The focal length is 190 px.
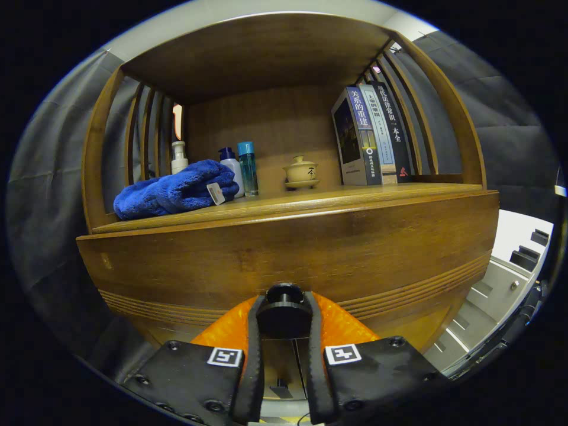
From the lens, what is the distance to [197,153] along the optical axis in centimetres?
52.6

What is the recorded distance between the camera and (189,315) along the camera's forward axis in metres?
0.169

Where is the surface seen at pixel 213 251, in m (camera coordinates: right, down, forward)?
(-0.064, 0.040, 0.163)

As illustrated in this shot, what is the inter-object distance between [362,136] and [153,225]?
1.240 ft

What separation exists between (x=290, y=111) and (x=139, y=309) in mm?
631

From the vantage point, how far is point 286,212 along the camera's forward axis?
17.1cm

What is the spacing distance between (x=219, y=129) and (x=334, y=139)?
13.56 inches

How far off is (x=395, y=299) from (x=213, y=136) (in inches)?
24.06

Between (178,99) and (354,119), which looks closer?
(354,119)

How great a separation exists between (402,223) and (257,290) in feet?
0.501

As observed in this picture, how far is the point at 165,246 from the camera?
0.538 ft

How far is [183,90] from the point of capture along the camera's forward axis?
1.282 feet

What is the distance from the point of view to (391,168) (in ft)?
1.088

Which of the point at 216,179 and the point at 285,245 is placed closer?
the point at 285,245

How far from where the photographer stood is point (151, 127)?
33.6 centimetres

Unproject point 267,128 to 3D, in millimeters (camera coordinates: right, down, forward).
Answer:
(-47, -284, 514)

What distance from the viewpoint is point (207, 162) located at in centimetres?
30.9

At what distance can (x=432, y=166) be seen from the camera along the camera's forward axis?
0.867 feet

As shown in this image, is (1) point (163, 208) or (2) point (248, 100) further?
(2) point (248, 100)

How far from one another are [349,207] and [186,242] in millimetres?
153

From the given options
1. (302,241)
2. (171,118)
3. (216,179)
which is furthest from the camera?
(171,118)

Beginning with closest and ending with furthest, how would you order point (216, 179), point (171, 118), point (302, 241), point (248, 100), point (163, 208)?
point (302, 241)
point (163, 208)
point (216, 179)
point (171, 118)
point (248, 100)

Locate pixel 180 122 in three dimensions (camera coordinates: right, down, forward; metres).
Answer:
(-0.315, -0.324, 0.472)
